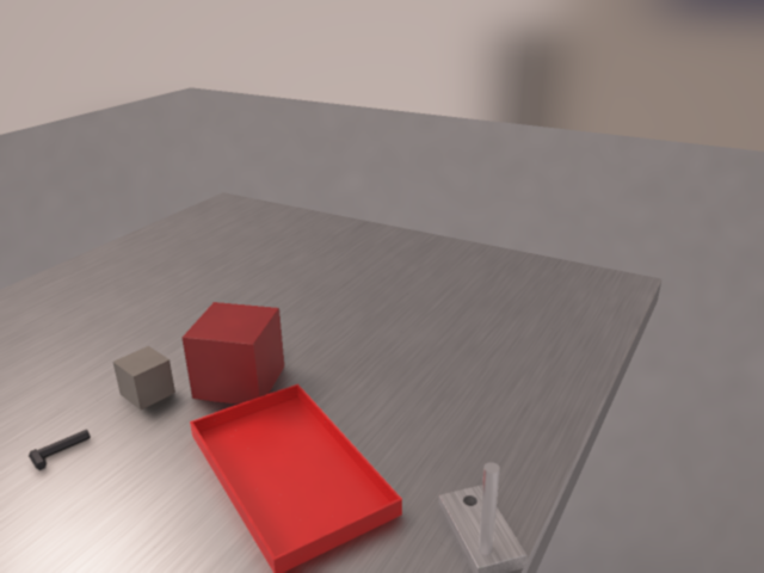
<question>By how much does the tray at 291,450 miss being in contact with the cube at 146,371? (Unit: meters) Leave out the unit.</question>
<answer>0.059</answer>
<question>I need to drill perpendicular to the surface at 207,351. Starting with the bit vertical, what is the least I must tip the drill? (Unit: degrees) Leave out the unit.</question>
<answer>90</answer>
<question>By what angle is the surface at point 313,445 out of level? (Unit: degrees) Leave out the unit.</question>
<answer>0</answer>
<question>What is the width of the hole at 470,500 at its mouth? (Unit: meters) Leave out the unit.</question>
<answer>0.010</answer>
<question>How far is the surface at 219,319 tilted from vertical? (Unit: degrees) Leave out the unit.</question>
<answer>90</answer>
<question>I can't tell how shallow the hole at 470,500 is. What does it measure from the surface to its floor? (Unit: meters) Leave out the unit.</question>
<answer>0.007</answer>
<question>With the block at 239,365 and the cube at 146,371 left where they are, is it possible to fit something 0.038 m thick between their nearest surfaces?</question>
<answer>No</answer>
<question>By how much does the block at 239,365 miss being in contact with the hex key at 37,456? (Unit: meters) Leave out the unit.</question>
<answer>0.082</answer>
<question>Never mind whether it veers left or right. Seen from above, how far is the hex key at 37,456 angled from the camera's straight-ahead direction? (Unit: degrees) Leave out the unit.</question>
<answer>50</answer>
